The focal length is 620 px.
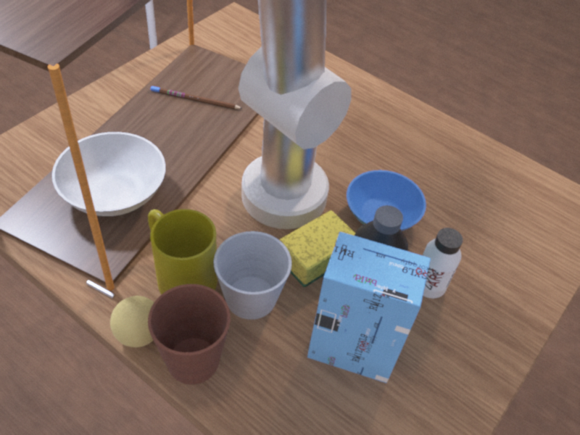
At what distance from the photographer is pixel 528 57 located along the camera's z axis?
258.2 cm

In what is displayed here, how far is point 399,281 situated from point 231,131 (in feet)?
1.44

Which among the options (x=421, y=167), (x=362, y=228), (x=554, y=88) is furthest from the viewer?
(x=554, y=88)

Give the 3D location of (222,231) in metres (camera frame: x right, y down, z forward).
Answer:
(-0.090, 0.019, 0.826)

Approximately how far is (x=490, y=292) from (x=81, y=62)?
6.484 ft

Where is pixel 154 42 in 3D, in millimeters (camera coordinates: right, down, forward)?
(-520, -670, 2386)

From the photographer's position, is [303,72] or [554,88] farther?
[554,88]

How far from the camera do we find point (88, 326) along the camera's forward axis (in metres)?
0.73

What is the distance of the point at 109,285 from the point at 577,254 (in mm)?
617

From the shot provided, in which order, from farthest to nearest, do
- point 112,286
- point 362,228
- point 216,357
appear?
point 112,286 > point 362,228 > point 216,357

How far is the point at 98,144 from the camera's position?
33.72 inches

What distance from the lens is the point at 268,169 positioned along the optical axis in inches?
31.30

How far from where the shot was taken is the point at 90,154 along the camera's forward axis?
855mm

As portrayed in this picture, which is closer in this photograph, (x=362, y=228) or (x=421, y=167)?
(x=362, y=228)

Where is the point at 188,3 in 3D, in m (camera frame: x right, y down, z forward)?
(-0.164, -0.347, 1.012)

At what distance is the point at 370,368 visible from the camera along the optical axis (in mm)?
692

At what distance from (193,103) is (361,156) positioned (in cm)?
27.6

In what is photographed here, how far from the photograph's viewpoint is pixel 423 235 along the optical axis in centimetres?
84.8

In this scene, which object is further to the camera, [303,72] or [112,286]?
[112,286]

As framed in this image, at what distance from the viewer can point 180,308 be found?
67.7cm

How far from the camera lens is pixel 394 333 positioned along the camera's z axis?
2.051 ft

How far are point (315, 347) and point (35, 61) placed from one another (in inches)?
15.94

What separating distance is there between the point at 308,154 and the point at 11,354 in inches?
45.54
